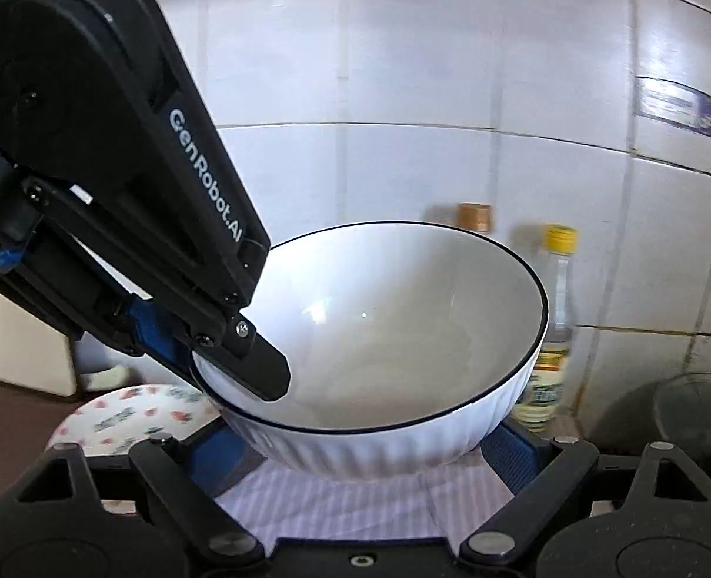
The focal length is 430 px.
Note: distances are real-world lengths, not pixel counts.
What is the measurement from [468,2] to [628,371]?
445mm

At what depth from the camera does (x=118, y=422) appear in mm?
441

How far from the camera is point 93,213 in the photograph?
81 mm

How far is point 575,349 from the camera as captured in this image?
1.495ft

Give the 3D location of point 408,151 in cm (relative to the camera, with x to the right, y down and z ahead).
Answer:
(5.1, -13.4, 41.2)

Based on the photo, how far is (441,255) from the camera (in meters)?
0.151

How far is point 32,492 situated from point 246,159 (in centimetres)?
42.1

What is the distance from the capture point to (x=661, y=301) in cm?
41.5

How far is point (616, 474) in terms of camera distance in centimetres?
7.5

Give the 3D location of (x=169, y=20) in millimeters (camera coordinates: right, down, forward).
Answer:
(-206, -301, 389)

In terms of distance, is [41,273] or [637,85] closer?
[41,273]

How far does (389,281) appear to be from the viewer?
0.525ft

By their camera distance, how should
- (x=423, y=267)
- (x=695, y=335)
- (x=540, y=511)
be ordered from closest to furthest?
(x=540, y=511)
(x=423, y=267)
(x=695, y=335)

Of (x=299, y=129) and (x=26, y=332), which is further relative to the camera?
(x=26, y=332)

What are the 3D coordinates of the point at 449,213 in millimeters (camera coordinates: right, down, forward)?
(93, -76, 428)

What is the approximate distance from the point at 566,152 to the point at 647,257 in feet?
0.492

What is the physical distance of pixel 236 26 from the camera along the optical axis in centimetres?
38.6

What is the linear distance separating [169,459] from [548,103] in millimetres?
426

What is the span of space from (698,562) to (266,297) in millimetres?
147

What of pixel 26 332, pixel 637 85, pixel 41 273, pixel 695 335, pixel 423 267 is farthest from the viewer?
pixel 26 332

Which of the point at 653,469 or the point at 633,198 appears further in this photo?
the point at 633,198

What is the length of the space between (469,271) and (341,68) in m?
0.326

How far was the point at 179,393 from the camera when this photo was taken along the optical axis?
1.565ft
